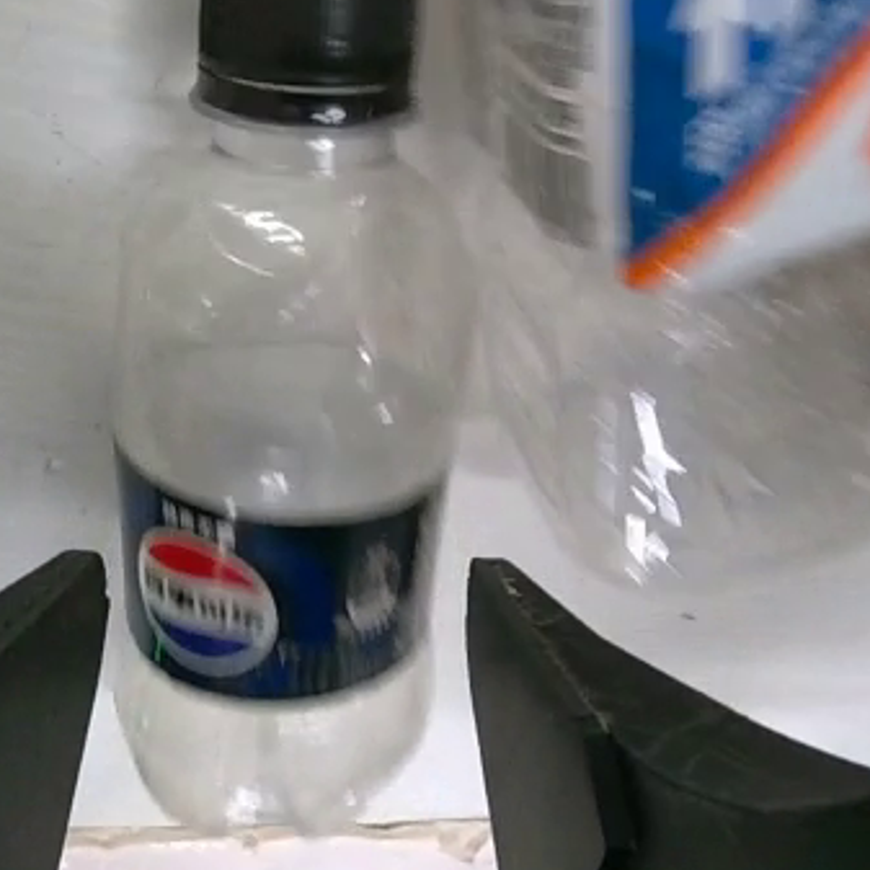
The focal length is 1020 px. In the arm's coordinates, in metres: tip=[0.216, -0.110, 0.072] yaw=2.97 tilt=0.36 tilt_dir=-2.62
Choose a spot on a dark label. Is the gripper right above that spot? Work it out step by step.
Dark label: pixel (277, 584)
Going straight down, the gripper lands at: (270, 552)
Error right in the image ≈ 0.000 m
Error up in the image ≈ -0.007 m
Image right, in the arm's axes = (cos(yaw), sin(yaw)) = (cos(2.97), sin(2.97)) = (-0.985, 0.171)
Image up, in the arm's axes = (-sin(yaw), cos(yaw)) = (-0.171, -0.985)
Move = error right · image right + error up · image up = 0.000 · (-0.985, 0.171) + (-0.007) · (-0.171, -0.985) = (0.001, 0.007) m
Target = tip + move = (0.216, -0.110) + (0.001, 0.007) = (0.217, -0.103) m
Distance to move = √(0.001² + 0.007²) = 0.007 m
Lined up (within 0.02 m)? 0.007 < 0.02, so yes
